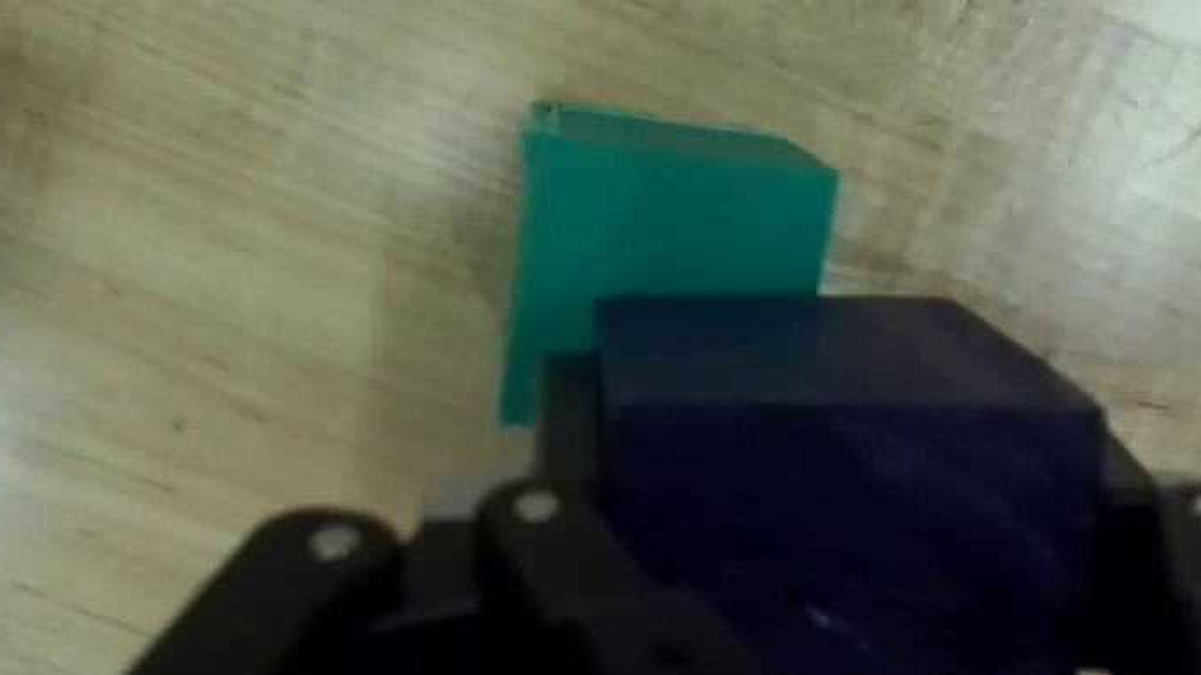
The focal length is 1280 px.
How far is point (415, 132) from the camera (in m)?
0.23
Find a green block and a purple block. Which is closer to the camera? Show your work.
Green block: at (670, 222), depth ~ 17.7 cm
Purple block: at (852, 555), depth ~ 13.1 cm
Comparison: 13.1 < 17.7
Closer: purple block
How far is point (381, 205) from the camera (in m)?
0.23
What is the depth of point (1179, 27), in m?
0.22
